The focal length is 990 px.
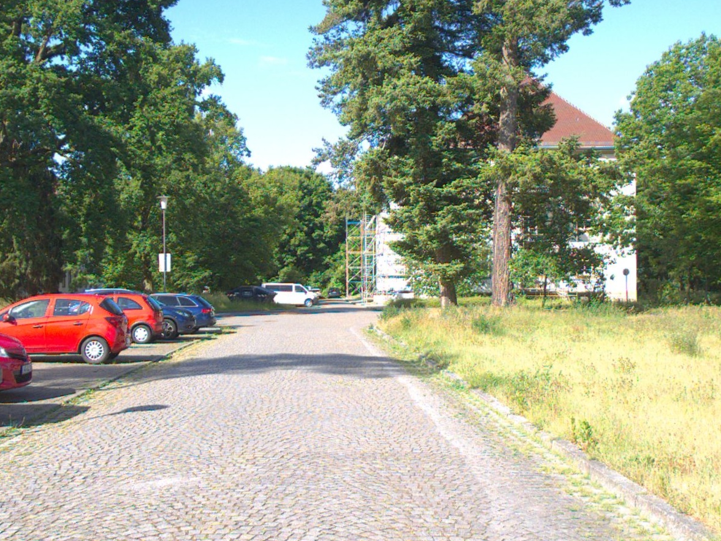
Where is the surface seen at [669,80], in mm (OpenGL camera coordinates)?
(21115, 12338, -68146)

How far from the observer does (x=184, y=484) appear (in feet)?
27.0

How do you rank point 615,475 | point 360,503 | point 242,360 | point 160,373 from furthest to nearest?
point 242,360 > point 160,373 > point 615,475 > point 360,503

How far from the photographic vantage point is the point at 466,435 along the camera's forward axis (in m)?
10.8

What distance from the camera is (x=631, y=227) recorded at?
6747cm

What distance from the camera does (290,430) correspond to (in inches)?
428

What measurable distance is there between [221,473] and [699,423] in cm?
529

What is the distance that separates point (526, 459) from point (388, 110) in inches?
1304

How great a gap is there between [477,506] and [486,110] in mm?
41210

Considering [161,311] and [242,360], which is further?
[161,311]

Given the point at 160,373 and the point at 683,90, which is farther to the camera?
the point at 683,90

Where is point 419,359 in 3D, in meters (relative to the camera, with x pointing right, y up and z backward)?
(1.35, -1.94, -22.56)

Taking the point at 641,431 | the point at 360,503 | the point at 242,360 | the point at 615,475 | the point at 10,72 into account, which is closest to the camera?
the point at 360,503

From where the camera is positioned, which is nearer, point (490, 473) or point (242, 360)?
point (490, 473)

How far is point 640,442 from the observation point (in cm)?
926

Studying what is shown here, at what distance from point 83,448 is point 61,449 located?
236 mm

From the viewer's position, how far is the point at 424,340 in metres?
26.0

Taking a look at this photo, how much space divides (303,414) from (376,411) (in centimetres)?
103

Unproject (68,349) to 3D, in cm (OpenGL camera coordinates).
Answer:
(-642, -166, -2170)

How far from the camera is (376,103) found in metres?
40.9

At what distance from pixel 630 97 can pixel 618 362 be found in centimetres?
5786

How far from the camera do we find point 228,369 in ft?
63.4

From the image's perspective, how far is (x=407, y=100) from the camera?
42.5m
